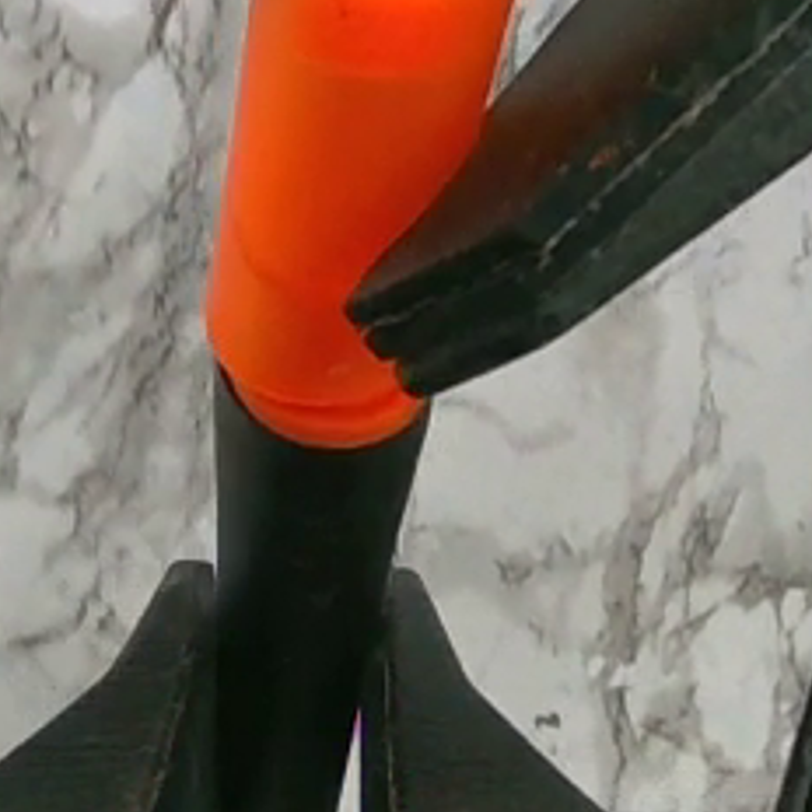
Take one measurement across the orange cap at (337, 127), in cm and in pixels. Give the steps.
Physical size ~ 1.5 cm
Endpoints: (239, 104), (464, 158)
Apparent size = sqrt((464 - 239)**2 + (158 - 104)**2) = 231 px
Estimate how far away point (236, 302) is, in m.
0.097
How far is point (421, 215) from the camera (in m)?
0.087
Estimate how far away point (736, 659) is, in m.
0.464
